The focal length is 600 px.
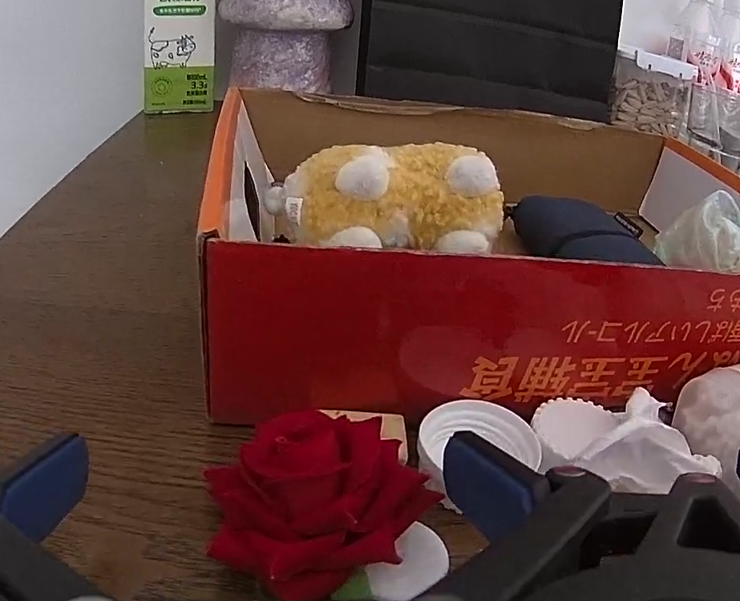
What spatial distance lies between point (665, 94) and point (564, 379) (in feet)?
1.657

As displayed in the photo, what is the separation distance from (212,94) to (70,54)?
217mm

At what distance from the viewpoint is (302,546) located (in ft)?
0.445

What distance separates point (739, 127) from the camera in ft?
1.776

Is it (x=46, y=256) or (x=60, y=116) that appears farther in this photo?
(x=60, y=116)

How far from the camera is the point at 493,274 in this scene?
178 millimetres

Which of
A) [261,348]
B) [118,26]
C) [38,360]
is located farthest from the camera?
[118,26]

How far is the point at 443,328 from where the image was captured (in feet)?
0.612

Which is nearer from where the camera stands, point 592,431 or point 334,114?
point 592,431

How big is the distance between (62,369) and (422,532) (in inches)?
5.92

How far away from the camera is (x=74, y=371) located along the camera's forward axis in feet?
0.697

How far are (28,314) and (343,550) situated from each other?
189mm

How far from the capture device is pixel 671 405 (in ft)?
0.752

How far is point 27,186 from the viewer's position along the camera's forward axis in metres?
0.690

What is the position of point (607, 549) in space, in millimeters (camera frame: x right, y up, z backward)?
(41, -41, -89)

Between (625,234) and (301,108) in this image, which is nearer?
(625,234)

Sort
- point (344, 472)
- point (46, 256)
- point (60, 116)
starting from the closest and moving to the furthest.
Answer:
point (344, 472) → point (46, 256) → point (60, 116)

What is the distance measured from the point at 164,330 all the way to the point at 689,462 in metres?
0.209

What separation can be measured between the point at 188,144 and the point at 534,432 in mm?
393

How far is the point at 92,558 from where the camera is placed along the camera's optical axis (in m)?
0.145

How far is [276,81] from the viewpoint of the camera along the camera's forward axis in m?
0.549

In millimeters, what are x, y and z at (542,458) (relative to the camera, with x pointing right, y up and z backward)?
(59, -52, -189)

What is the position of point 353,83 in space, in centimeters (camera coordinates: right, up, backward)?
(-1.3, 24.3, -64.5)
